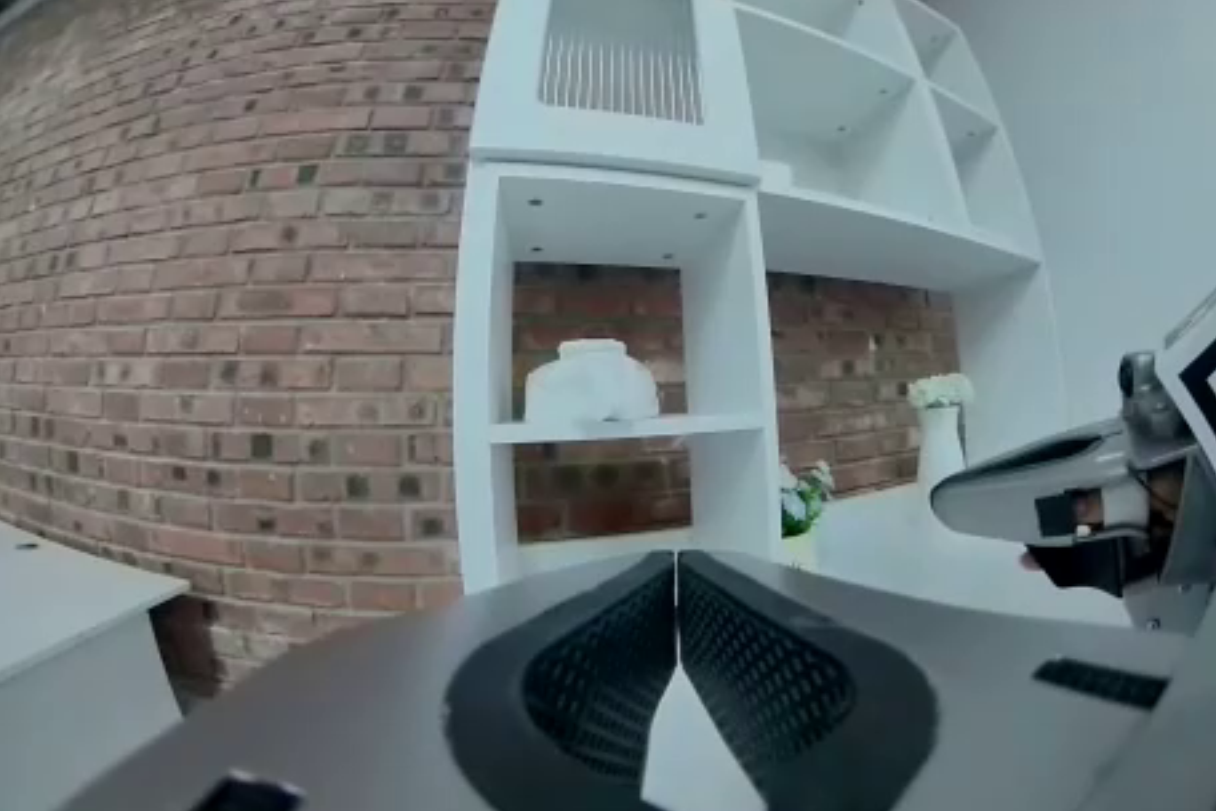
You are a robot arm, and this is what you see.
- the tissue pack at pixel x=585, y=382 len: 11.5 cm
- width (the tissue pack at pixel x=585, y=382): 6.8 cm
